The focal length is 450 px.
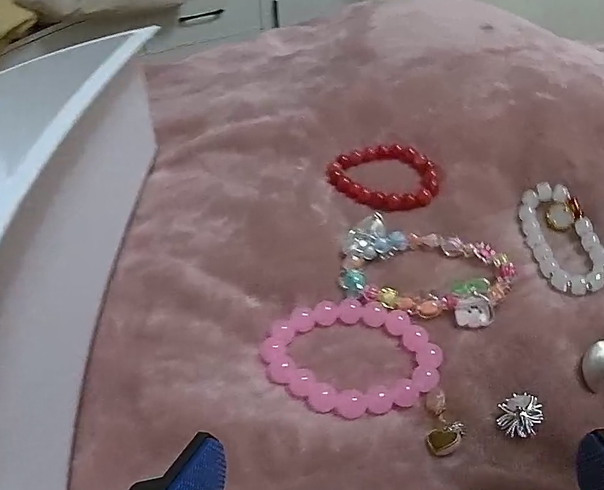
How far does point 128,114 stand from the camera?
0.877ft

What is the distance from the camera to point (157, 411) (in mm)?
172

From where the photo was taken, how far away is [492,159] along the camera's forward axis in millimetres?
271

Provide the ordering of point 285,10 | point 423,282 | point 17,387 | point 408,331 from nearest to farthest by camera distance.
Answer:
point 17,387, point 408,331, point 423,282, point 285,10

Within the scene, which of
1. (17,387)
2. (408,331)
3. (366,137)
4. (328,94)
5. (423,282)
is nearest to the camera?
(17,387)

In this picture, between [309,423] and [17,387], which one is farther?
[309,423]

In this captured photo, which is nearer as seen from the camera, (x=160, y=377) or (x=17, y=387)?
(x=17, y=387)

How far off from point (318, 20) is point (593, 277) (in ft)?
1.379

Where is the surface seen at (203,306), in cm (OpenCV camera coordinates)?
(-4.9, 2.9, 21.7)

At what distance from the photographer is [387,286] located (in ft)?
0.734

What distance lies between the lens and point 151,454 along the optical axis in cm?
15.9

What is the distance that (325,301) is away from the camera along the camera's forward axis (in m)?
0.218

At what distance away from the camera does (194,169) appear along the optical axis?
0.309 m

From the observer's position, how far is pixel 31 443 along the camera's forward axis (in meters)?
0.135

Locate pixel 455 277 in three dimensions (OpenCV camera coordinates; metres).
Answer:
(0.079, 0.016, 0.222)

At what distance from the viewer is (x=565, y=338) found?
18.2 cm

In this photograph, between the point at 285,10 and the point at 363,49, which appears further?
the point at 285,10

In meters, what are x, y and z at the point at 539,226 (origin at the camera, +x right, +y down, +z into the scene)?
(0.136, -0.014, 0.233)

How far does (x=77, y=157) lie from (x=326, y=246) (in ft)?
0.464

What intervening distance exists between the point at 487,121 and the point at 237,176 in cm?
17.6

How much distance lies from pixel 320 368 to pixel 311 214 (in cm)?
10.2

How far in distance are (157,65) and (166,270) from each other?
29.2cm

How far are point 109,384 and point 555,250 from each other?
0.242 m
